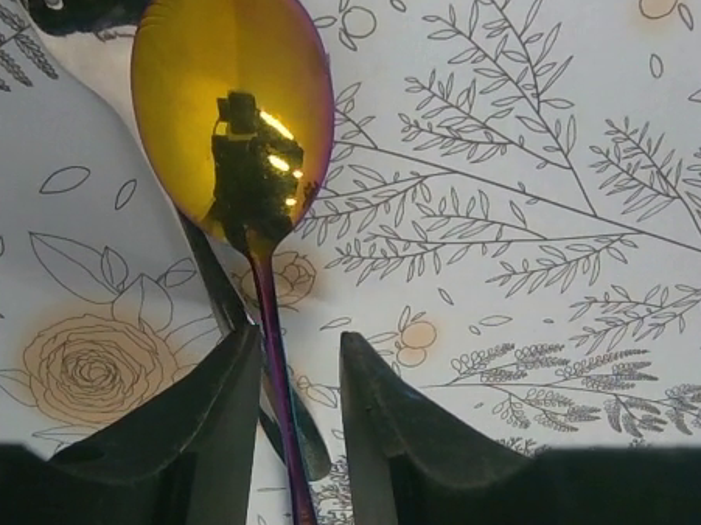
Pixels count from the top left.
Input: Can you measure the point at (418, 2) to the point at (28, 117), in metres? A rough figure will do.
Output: 0.09 metres
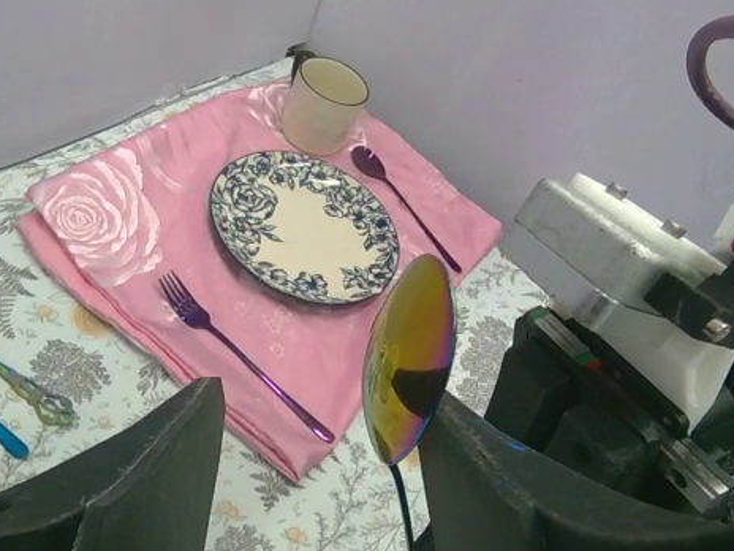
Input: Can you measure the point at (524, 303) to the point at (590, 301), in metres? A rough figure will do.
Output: 0.64 metres
